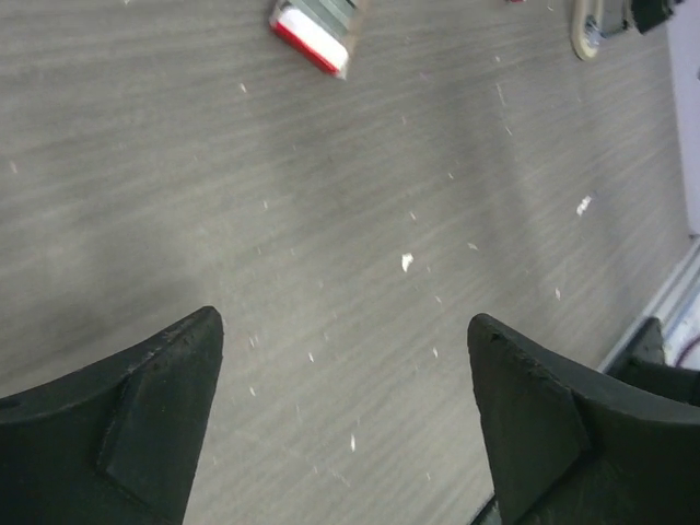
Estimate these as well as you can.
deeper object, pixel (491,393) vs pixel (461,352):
pixel (461,352)
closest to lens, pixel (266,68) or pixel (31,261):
pixel (31,261)
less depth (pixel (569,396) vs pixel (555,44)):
pixel (569,396)
